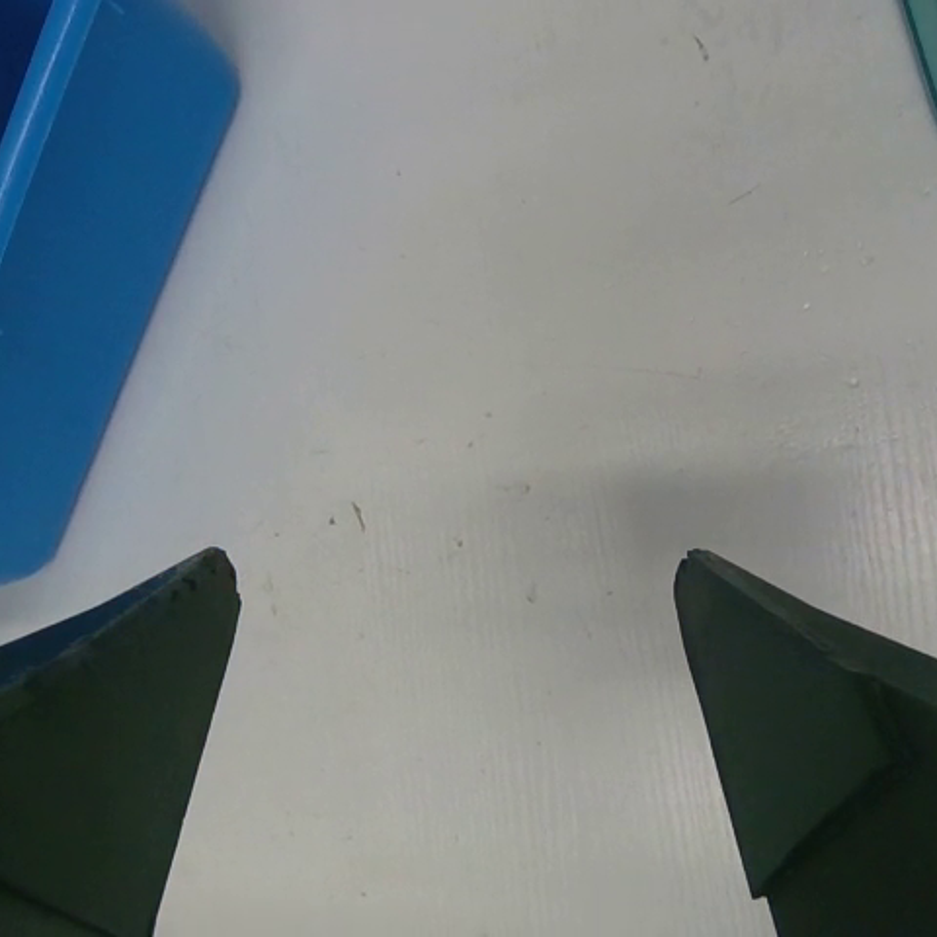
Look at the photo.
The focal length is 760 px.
[request] The large container at pixel [102, 98] is how far from the camera?
(A) 0.331m
(B) 0.164m
(C) 0.667m
[reply] A
[request] For alignment with the large container at pixel [102, 98], what lateral step should the arm take?
(A) 0.158m to the right
(B) 0.158m to the left
[reply] B
